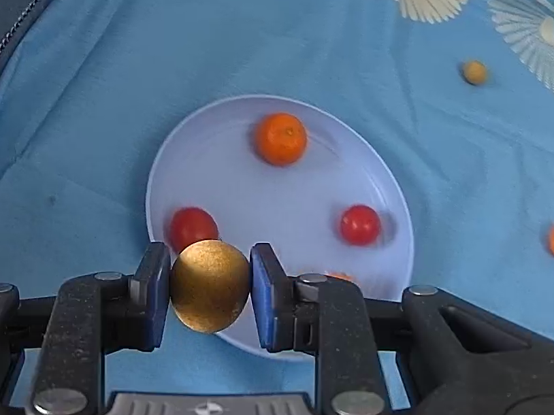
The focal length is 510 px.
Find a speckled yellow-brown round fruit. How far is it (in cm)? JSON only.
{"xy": [209, 274], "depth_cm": 12.7}
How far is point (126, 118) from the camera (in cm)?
36.6
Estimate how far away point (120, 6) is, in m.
0.43
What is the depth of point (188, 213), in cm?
31.3
